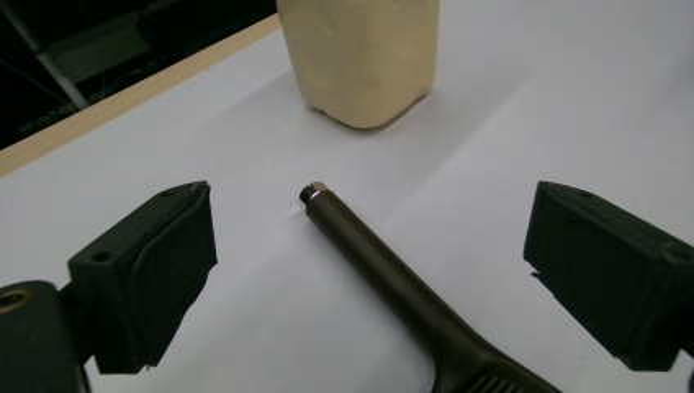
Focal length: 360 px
Seen from the camera, the point at x=441, y=112 lies at a depth of 25.0 cm.
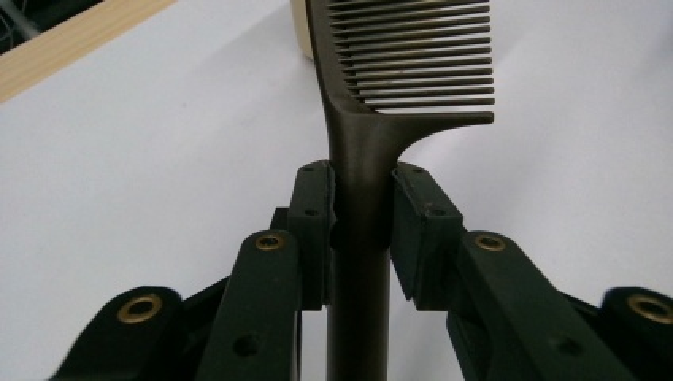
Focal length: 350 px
Seen from the camera, the point at x=651, y=94 lies at a depth of 23.1 cm.
